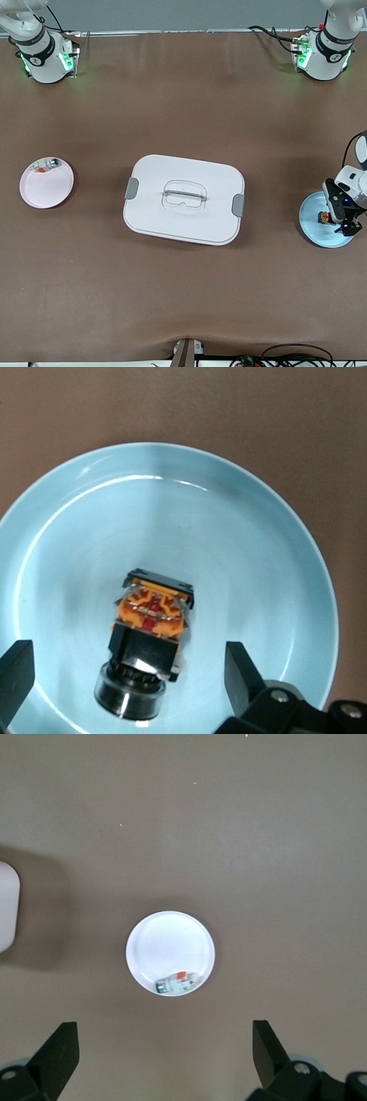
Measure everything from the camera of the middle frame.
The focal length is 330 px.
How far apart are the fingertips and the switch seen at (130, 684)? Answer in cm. 1.5
